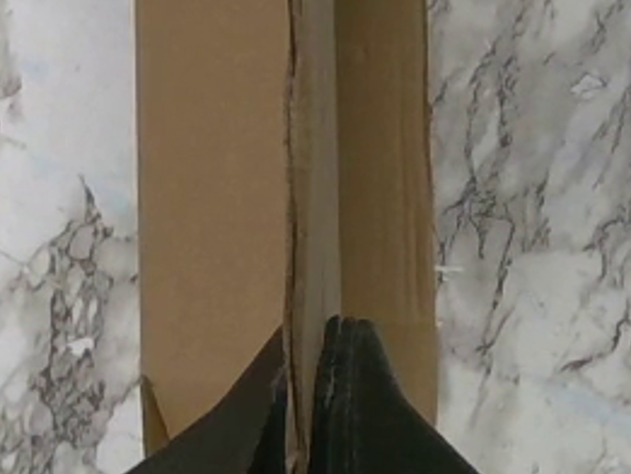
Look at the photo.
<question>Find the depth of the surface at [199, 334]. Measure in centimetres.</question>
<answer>Around 22.0 centimetres</answer>
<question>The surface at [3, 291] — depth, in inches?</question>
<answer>Around 13.3 inches</answer>
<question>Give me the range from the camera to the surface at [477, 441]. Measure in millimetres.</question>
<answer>Around 309 millimetres</answer>
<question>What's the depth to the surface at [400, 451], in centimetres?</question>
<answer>Around 9.2 centimetres</answer>
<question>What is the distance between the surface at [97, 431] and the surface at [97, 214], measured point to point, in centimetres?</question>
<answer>Around 7.5 centimetres</answer>
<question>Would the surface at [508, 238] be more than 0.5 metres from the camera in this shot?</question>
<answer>No</answer>
